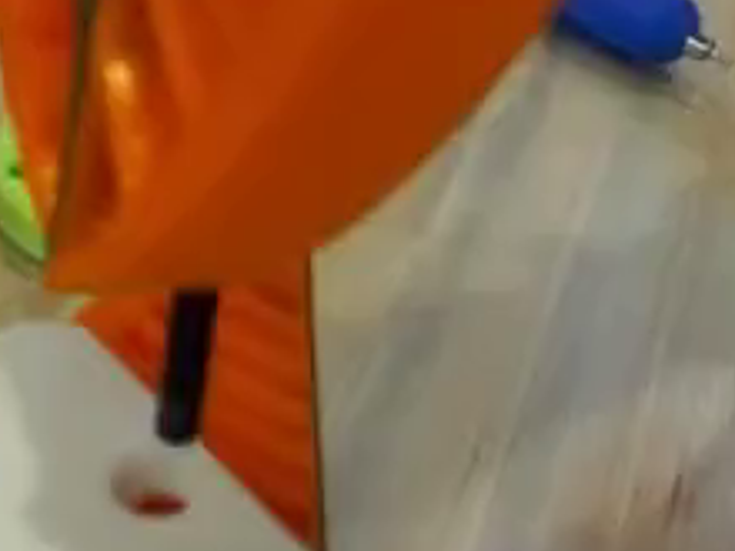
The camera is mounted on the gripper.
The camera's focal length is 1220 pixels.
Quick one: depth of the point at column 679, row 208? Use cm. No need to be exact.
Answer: 51 centimetres
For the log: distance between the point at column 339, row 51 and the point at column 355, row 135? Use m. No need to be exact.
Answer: 0.01 metres
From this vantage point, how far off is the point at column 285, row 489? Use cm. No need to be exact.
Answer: 13 centimetres
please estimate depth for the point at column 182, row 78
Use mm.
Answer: 108 millimetres
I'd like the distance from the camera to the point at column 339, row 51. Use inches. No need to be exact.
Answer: 4 inches
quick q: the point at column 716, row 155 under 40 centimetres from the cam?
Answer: No
